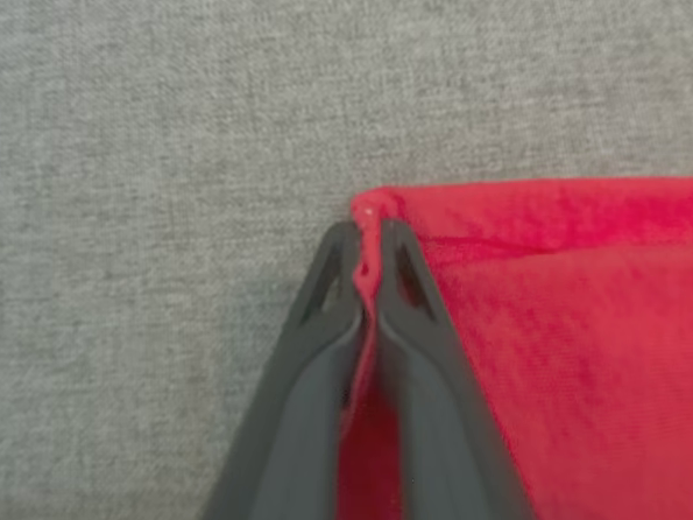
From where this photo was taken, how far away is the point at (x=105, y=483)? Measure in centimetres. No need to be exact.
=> about 10 centimetres
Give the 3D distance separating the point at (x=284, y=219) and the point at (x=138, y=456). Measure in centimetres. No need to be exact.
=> about 5 centimetres
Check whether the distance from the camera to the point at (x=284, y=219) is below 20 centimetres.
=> yep
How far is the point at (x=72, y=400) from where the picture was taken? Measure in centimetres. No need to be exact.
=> about 10 centimetres
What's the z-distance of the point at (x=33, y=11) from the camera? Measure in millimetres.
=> about 106 millimetres
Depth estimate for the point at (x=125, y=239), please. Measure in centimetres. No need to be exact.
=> about 10 centimetres
